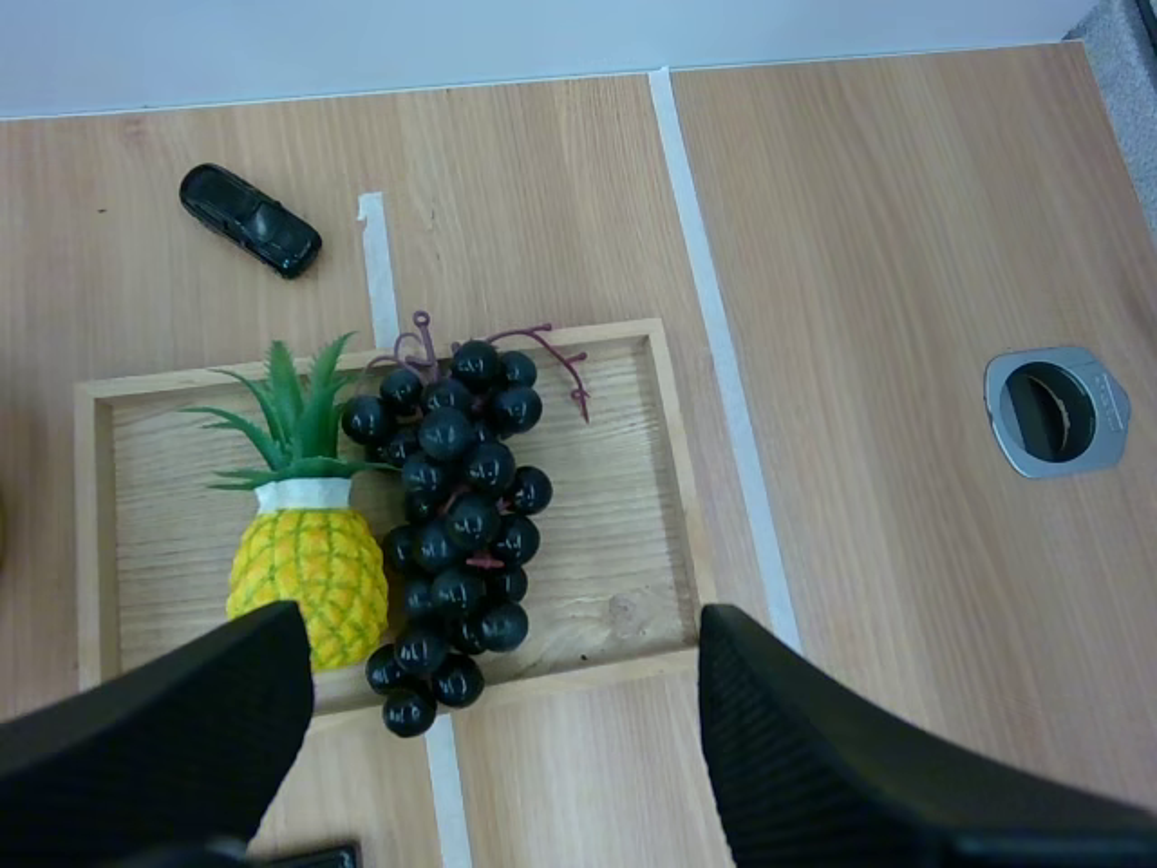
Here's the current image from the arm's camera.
If you convert top-origin pixel y to y-up coordinates using y' = height - y, which has the larger y', the car or the toy pineapple?
(A) the toy pineapple
(B) the car
(B) the car

Tapping the car on its left edge sends it which way, toward the centre or away from the centre of the image?
(A) away from the centre
(B) toward the centre
(B) toward the centre

